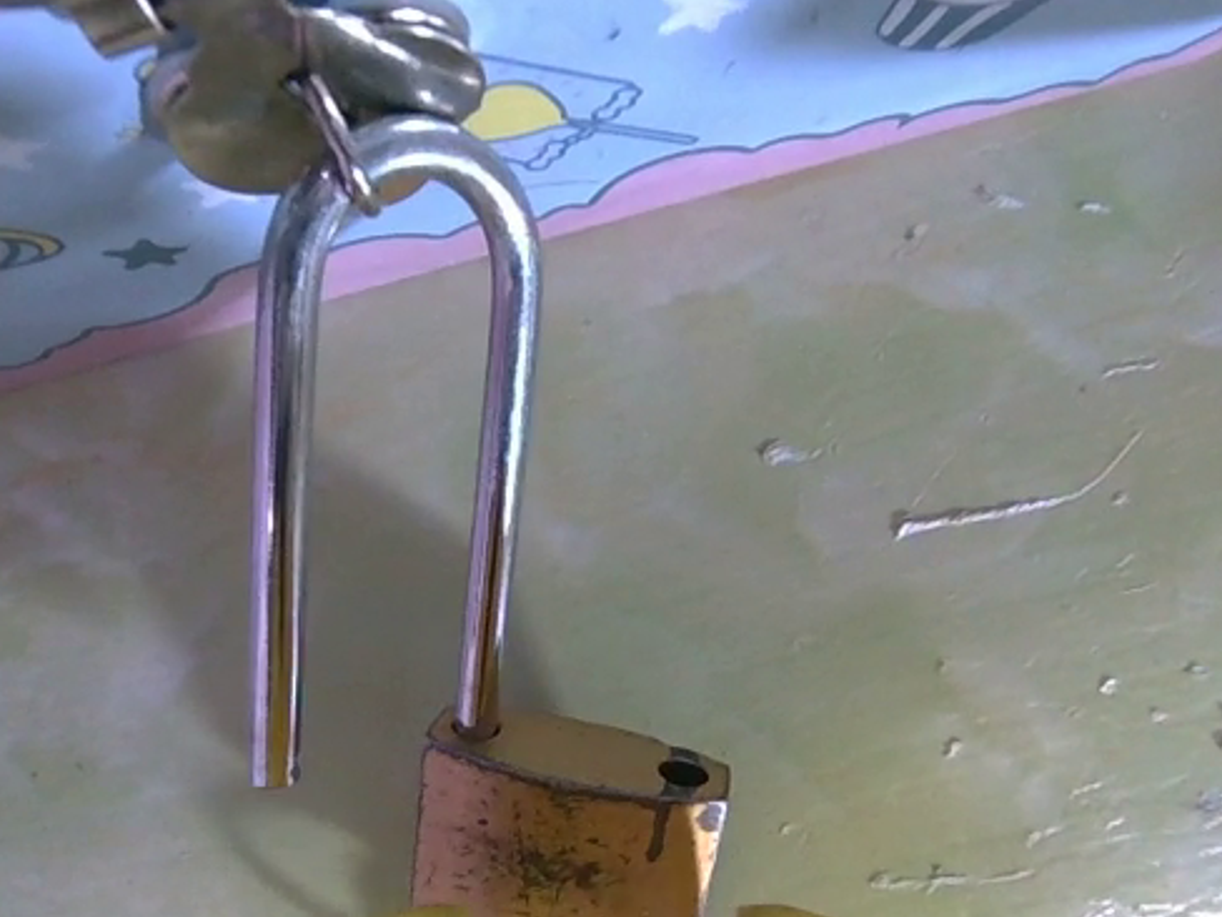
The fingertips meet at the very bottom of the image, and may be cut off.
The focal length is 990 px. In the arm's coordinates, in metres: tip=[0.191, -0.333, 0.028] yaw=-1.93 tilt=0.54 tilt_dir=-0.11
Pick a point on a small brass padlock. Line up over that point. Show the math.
Small brass padlock: pixel (574, 830)
Spot straight below the gripper: (599, 893)
Error right in the picture ≈ -0.002 m
Error up in the picture ≈ 0.007 m
Picture right, in the arm's axes = (cos(yaw), sin(yaw)) = (cos(-1.93), sin(-1.93)) = (-0.352, -0.936)
Picture up, in the arm's axes = (-sin(yaw), cos(yaw)) = (0.936, -0.352)
Move = error right × picture right + error up × picture up = -0.002 × (-0.352, -0.936) + 0.007 × (0.936, -0.352) = (0.007, -0.001) m
New position = tip + move = (0.191, -0.333) + (0.007, -0.001) = (0.198, -0.334) m
Distance to move = √(0.007² + (-0.001)²) = 0.007 m
Already lined up (within 0.02 m)? 0.007 < 0.02, so yes
